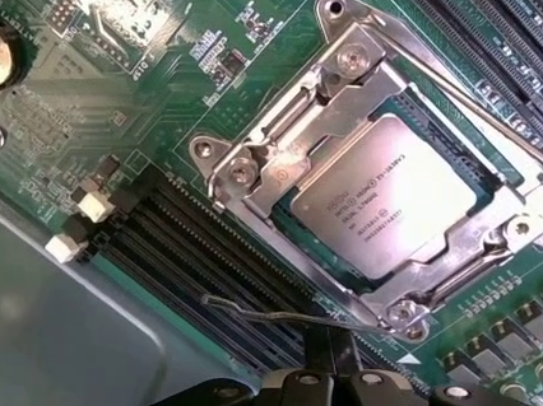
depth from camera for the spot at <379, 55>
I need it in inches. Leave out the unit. 5.1
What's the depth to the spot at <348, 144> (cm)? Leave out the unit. 14.0
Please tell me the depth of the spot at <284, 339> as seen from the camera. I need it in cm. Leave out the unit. 17.9
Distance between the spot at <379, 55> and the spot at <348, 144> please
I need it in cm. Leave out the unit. 2.6
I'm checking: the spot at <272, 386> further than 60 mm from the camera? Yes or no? Yes.
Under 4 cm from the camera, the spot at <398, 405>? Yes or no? No.
